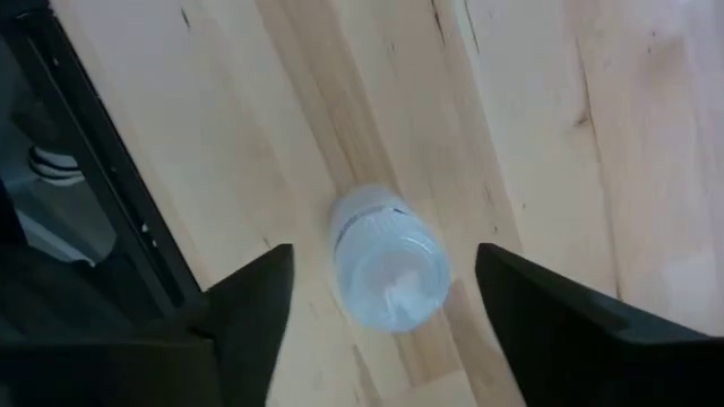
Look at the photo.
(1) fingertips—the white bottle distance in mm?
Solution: 3 mm
